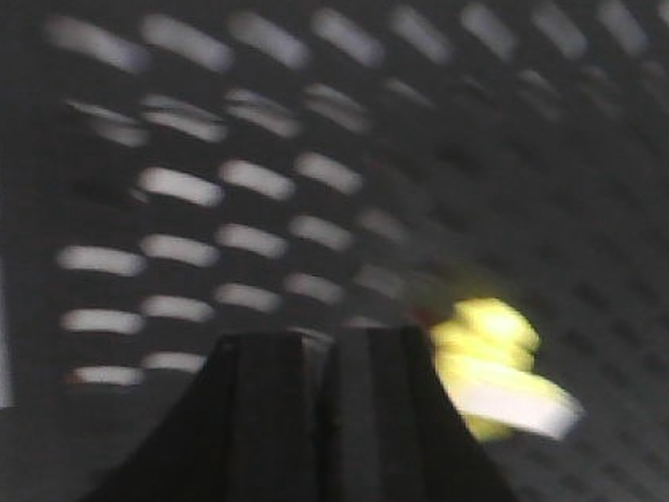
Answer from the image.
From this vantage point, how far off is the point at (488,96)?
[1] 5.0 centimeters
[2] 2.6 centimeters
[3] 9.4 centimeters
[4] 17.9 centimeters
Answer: 4
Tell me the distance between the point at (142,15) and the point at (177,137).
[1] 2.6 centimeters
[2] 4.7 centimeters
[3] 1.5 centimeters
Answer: 1
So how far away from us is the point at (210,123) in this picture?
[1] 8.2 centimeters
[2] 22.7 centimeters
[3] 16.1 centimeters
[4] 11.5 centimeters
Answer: 3
